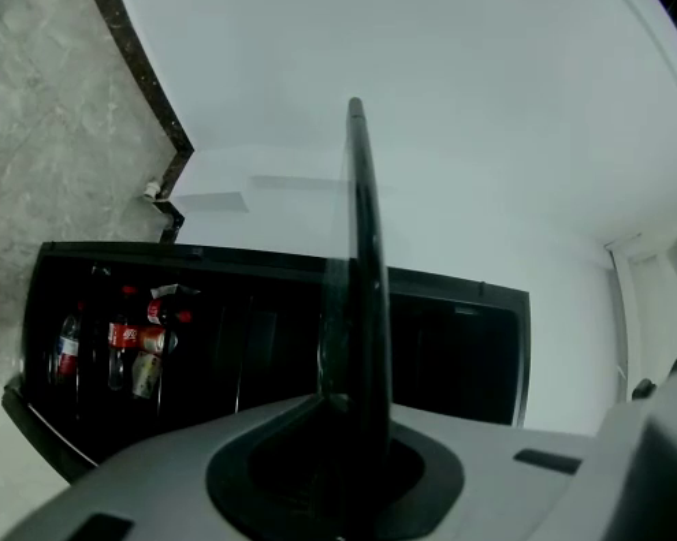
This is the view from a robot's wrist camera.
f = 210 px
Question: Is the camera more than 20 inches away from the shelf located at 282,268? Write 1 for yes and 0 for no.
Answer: 0

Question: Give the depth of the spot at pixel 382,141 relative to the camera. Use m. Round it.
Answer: Close to 0.69 meters.

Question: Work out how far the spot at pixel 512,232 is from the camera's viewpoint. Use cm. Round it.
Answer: The spot at pixel 512,232 sits about 75 centimeters away.

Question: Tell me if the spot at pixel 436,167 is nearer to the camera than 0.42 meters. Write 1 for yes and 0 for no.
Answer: 0

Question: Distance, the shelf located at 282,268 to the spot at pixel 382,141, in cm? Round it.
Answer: About 68 centimeters, straight-line.

